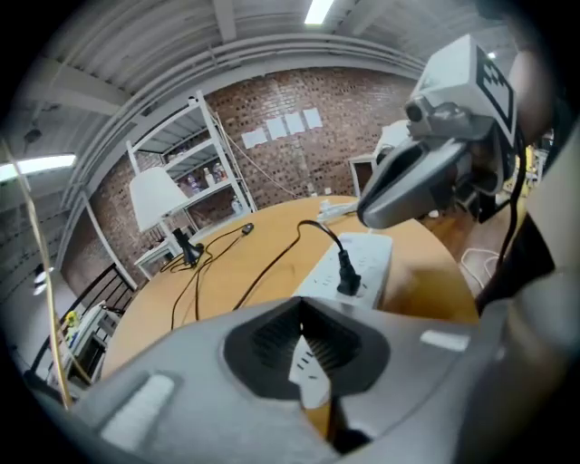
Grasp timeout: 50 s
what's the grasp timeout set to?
The grasp timeout is set to 50 s.

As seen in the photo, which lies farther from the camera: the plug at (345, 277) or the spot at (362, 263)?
The spot at (362, 263).

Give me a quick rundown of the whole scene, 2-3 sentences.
A round-edged wooden table holds a white power strip with a black plug in it, some loose black cables and a lamp with a white shade. Grey gripper parts fill the foreground, and another grey robot part with a white box on it reaches in from the right. Behind the table there's a brick wall with sheets of paper on it and a white shelving unit.

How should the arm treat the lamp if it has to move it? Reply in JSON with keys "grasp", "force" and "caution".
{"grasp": "hold it by the dark stand, not the shade", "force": "gentle", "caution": "keep it upright and don't let its cord snag"}

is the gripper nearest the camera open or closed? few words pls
Looks open, at least partly

